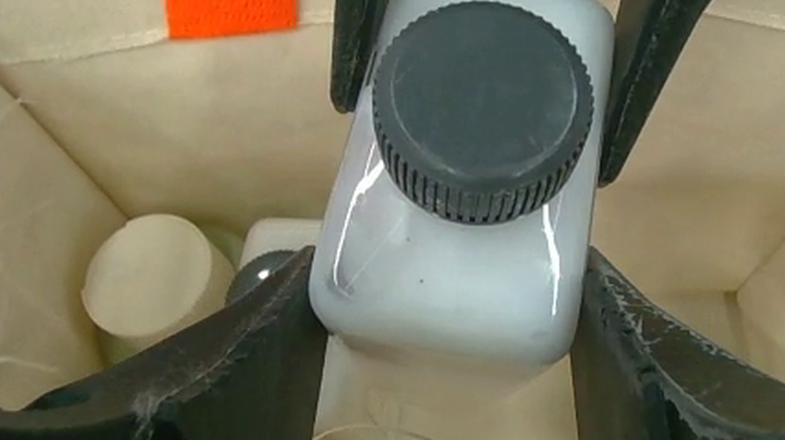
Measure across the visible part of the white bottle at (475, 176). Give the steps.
True size ≈ 4.3 cm
Edge pixels: (346, 151), (592, 199)
Size in pixels = √((592 - 346)² + (199 - 151)²) = 251 px
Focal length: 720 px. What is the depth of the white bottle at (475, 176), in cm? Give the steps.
Distance from the camera = focal length · true size / size in pixels = 720 · 4.3 / 251 = 12.3 cm
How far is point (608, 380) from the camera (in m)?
0.103
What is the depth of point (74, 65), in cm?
22.0
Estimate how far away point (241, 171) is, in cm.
28.5
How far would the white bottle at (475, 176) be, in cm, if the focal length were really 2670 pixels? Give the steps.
Distance from the camera = focal length · true size / size in pixels = 2670 · 4.3 / 251 = 45.7 cm
